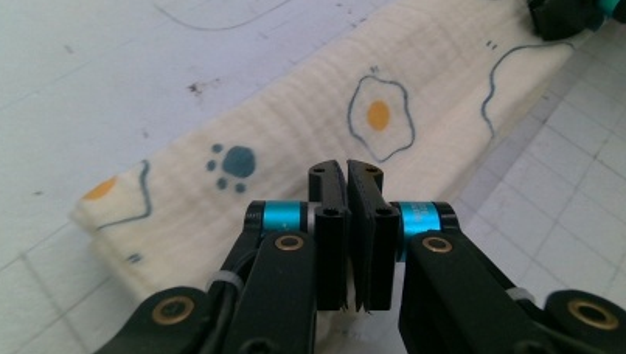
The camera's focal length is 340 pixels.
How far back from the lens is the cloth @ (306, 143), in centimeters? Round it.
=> That's 10 cm.
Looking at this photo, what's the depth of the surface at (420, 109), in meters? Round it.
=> 0.12 m from the camera.
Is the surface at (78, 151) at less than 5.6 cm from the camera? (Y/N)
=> N
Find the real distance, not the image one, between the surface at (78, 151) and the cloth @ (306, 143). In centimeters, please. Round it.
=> Straight line: 8 cm.
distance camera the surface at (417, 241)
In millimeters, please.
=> That's 71 mm.
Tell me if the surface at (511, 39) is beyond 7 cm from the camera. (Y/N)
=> Y
